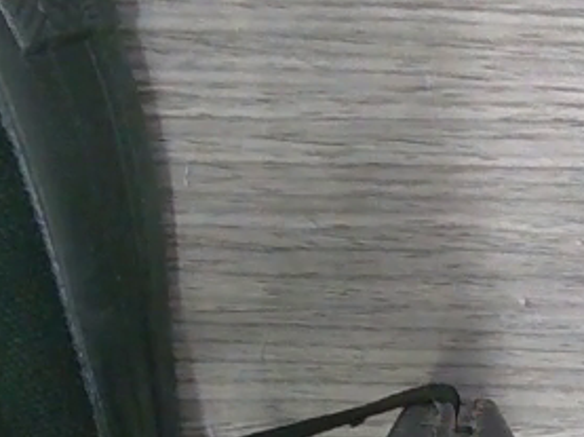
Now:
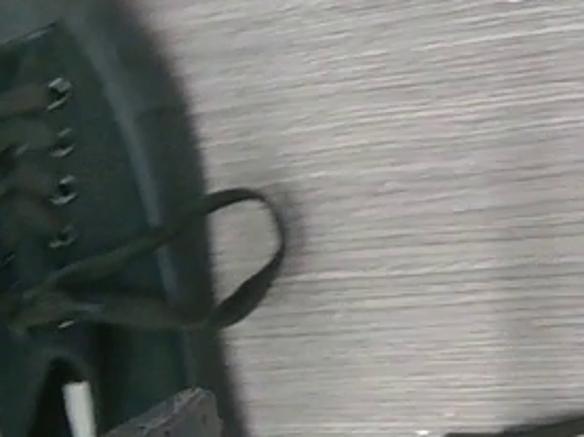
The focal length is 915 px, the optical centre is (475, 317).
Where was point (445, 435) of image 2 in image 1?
out of view
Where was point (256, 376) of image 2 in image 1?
out of view
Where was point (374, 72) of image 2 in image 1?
out of view
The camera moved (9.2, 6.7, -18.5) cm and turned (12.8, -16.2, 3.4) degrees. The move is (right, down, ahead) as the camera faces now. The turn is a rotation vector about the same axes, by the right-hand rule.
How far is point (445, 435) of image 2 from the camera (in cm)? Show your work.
Same point in image 1: out of view, so can't triangulate
Depth ≈ 31.6 cm
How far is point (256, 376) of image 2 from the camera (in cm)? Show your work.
Same point in image 1: out of view, so can't triangulate
Depth ≈ 33.6 cm
